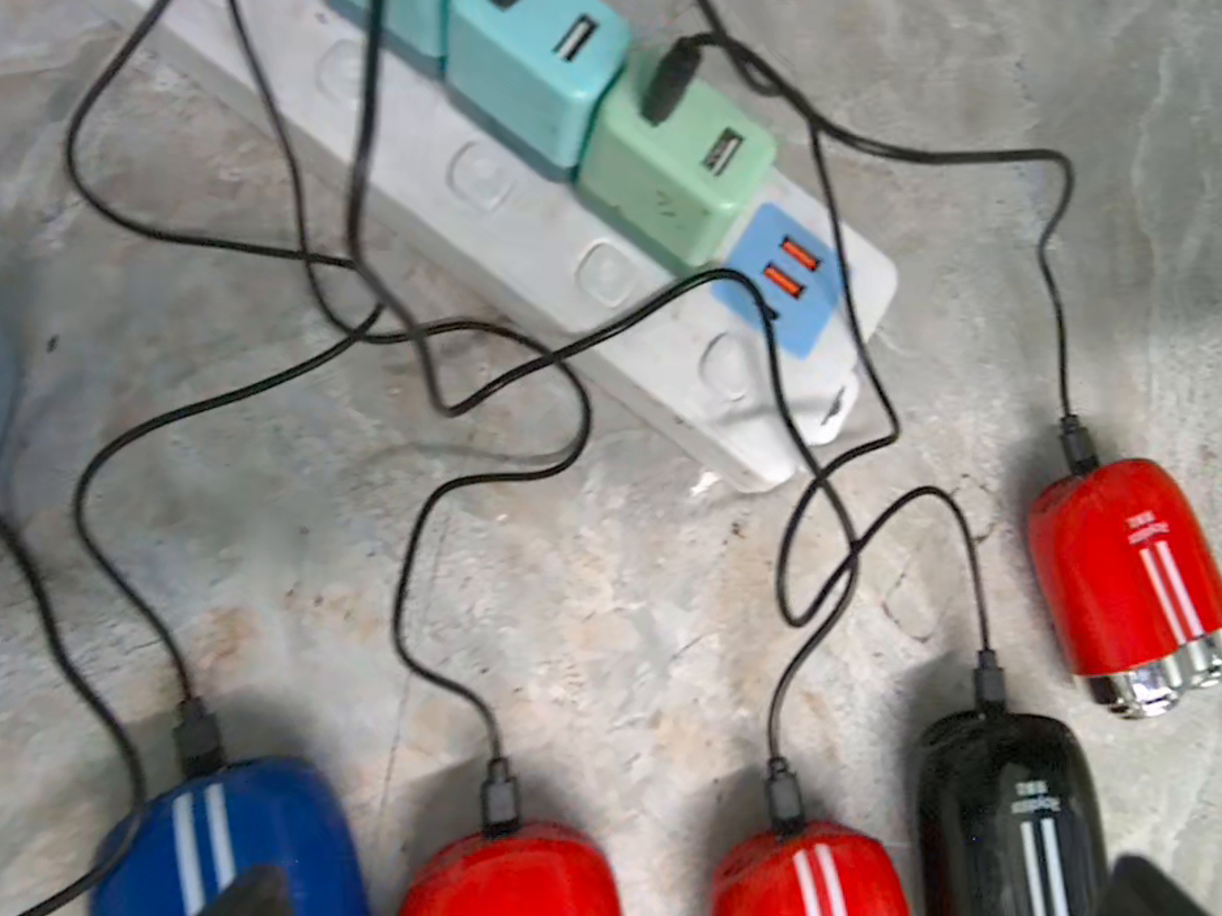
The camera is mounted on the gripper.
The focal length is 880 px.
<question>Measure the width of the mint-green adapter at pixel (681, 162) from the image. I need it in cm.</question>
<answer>It measures about 4.2 cm.</answer>
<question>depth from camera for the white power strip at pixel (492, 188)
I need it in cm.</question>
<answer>Depth: 23.9 cm.</answer>
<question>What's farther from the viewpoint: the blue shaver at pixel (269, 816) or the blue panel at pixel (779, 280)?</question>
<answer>That's the blue panel.</answer>
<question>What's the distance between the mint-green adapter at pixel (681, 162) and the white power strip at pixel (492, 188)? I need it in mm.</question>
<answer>Around 60 mm.</answer>
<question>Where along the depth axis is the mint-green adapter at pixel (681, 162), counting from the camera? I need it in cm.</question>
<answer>Close to 20.8 cm.</answer>
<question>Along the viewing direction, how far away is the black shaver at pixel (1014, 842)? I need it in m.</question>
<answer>0.239 m or so.</answer>
